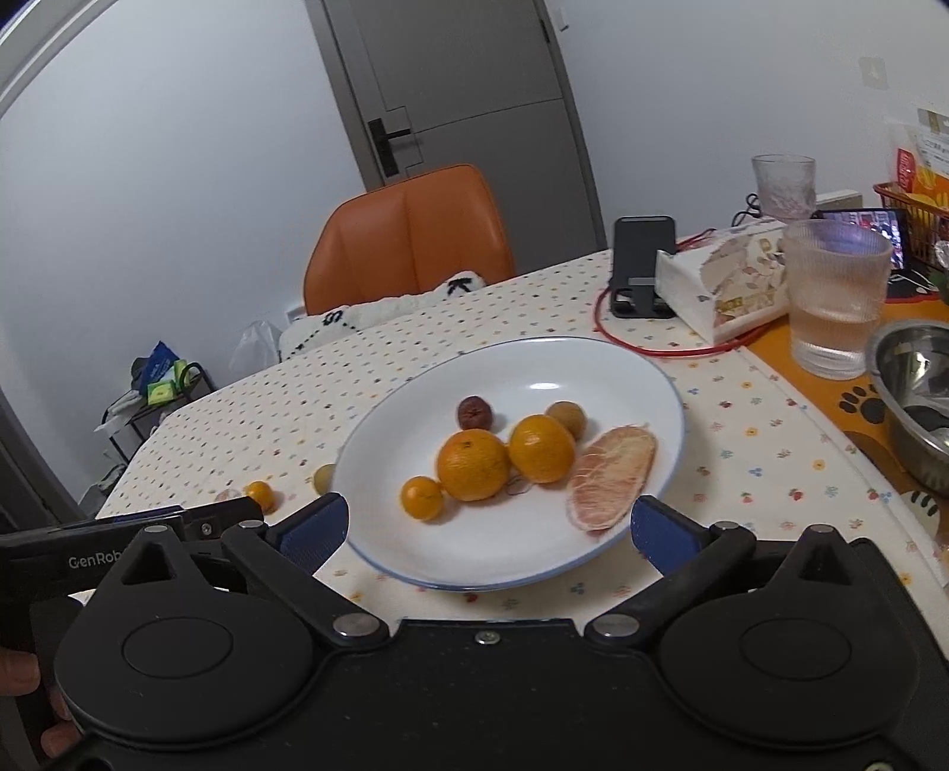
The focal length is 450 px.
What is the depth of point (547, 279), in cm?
52.6
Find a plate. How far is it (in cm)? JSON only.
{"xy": [502, 542], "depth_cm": 22.3}
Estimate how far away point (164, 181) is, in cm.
131.9
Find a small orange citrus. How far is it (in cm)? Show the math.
Pixel: (473, 467)
Edges: (437, 476), (506, 454)
Size in pixels = sqrt((506 - 437)^2 + (476 - 454)^2) = 72 px
Real size: about 4.0 cm
Depth = focal length * real size / size in pixels = 450 * 4.0 / 72 = 25.0 cm
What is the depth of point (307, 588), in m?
0.064
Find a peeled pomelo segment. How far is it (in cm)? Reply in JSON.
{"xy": [611, 475], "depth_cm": 20.7}
